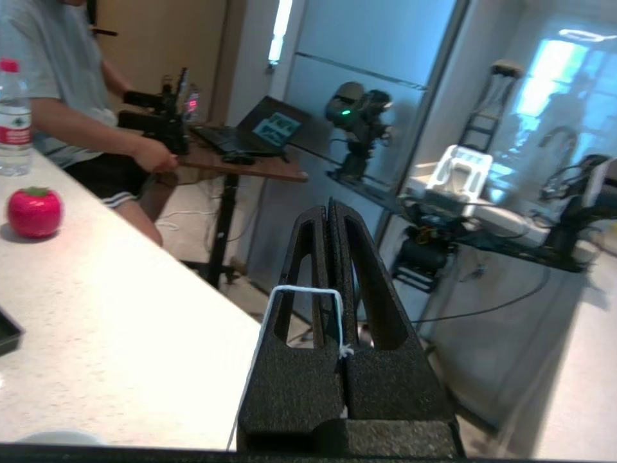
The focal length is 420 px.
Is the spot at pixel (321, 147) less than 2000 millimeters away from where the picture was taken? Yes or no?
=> yes
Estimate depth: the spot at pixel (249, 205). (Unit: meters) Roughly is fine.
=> 1.99 meters from the camera.
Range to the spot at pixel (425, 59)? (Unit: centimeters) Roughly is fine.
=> It's roughly 139 centimeters from the lens.
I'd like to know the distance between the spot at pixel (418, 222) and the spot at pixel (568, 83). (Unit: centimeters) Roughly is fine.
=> 87 centimeters
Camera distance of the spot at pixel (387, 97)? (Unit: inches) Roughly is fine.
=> The camera is 52 inches from the spot at pixel (387, 97).
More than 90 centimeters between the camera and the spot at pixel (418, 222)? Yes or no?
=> yes
